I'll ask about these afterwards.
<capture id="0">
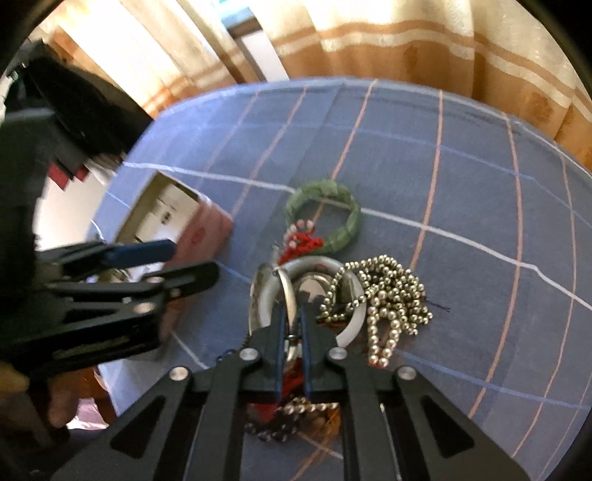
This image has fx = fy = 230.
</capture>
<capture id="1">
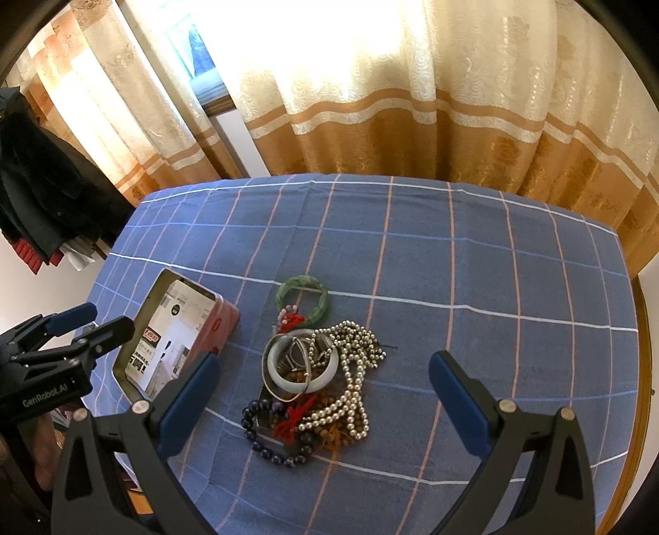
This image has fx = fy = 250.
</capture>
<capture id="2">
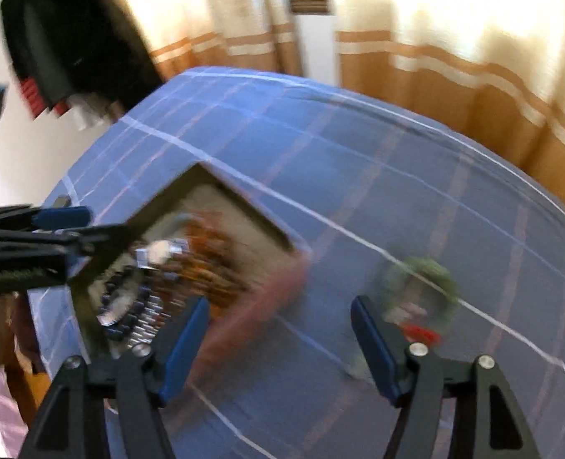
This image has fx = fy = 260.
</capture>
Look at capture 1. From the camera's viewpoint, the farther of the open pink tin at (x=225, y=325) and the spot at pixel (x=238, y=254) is the spot at pixel (x=238, y=254).
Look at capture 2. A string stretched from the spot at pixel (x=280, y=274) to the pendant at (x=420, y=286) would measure 11.8cm.
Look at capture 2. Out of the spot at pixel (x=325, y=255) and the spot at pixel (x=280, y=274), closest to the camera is the spot at pixel (x=280, y=274).
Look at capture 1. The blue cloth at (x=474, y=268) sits 26.4cm from the camera.
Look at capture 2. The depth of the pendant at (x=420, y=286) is 18.4cm.
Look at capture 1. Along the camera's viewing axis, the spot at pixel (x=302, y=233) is 35.6cm out.
